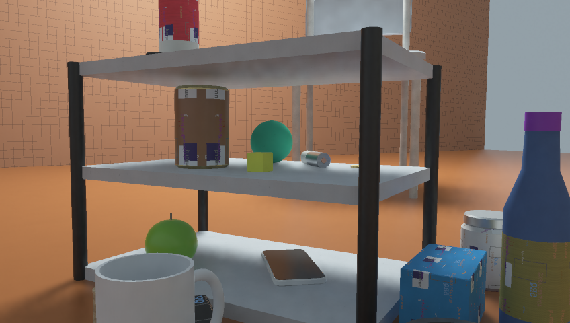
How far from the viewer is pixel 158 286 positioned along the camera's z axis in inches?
12.58

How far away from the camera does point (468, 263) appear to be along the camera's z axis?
0.47 m

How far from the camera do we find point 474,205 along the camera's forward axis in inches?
50.14

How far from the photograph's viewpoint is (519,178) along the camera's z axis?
0.42 meters

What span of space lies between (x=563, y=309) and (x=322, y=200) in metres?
0.24

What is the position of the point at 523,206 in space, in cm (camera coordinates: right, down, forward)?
(21.8, 4.1, 40.5)

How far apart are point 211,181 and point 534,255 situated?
0.33m

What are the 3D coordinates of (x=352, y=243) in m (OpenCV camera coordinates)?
(0.128, 0.155, 0.841)

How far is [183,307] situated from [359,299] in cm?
16.6

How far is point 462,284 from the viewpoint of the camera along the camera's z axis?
42.4 cm

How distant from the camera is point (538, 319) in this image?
40.1 centimetres

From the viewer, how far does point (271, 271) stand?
591 millimetres

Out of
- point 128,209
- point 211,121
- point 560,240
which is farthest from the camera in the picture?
point 128,209

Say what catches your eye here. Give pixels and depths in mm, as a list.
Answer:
- box [443,284]: 433 mm
- phone [292,268]: 603 mm
- can [201,126]: 580 mm
- battery [315,159]: 614 mm

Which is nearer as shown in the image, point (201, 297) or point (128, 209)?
point (201, 297)

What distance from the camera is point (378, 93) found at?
1.298ft

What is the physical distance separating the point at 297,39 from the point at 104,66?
28.9 centimetres

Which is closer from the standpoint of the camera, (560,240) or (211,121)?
(560,240)
